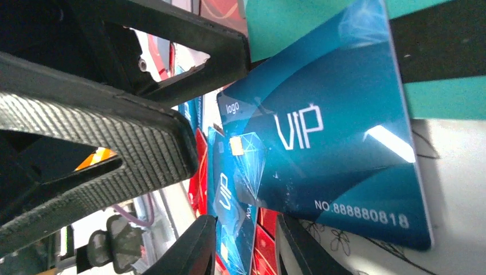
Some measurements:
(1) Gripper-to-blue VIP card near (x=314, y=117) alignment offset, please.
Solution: Right by 18 millimeters, then up by 48 millimeters
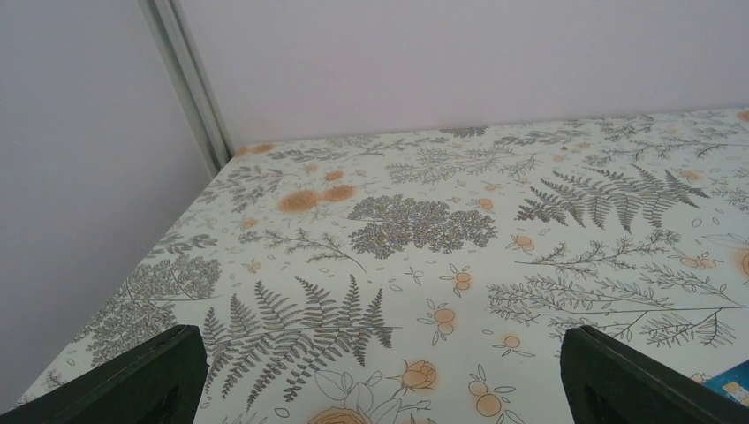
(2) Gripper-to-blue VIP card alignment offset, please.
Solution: Right by 171 millimeters, then down by 85 millimeters
